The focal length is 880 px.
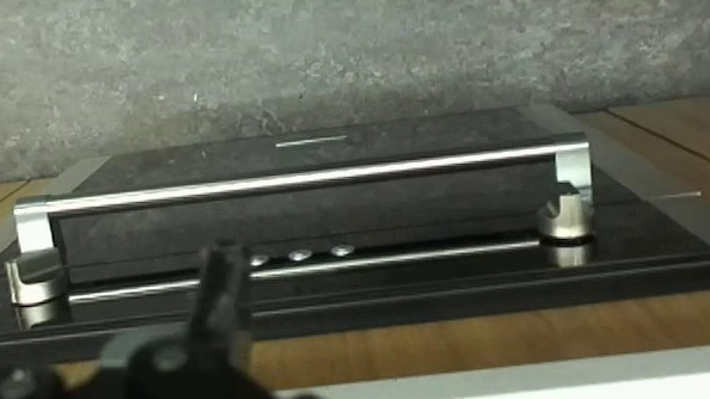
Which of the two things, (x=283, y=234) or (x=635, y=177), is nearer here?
(x=283, y=234)

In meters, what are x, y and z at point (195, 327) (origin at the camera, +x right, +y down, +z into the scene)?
(-0.023, 0.019, 0.127)

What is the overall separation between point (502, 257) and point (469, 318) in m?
0.060

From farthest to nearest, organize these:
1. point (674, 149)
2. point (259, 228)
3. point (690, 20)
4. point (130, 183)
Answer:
point (690, 20)
point (674, 149)
point (130, 183)
point (259, 228)

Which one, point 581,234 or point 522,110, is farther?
point 522,110

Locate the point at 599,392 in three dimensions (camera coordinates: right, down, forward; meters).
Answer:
(0.108, 0.086, 0.401)

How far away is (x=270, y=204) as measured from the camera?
2.267ft

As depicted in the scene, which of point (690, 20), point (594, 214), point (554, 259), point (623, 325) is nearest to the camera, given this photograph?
point (623, 325)

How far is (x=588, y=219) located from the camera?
582 mm

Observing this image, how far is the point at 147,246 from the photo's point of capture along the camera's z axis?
26.71 inches

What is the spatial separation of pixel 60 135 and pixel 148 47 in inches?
7.44

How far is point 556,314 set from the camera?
0.527m

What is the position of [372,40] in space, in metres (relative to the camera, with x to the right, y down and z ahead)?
(0.024, -0.227, 1.234)

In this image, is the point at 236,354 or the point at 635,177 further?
the point at 635,177

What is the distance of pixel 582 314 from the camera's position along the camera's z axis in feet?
1.713

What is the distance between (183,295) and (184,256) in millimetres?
75

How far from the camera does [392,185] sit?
27.05 inches

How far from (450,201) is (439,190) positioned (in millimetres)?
12

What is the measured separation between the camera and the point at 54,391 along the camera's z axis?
107mm

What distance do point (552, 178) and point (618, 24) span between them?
64.8cm

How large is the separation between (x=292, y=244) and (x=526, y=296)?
0.186 meters

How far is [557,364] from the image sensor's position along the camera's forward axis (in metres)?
0.422

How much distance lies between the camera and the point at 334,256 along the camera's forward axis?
24.09 inches
